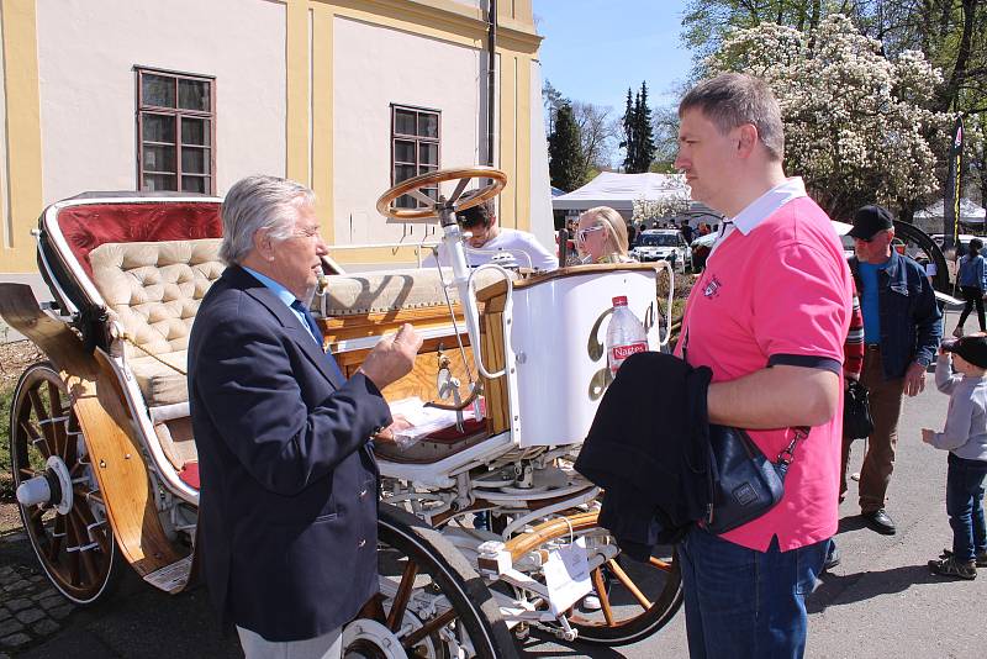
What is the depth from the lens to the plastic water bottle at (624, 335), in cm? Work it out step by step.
Opposite edges: (612, 299), (616, 373)
Physical size across the view ~ 25.9 cm
Apparent size = sqrt((616 - 612)**2 + (373 - 299)**2) = 74 px
Focal length ~ 810 px
Distance = focal length * physical size / apparent size = 810 * 25.9 / 74 = 283.5 cm
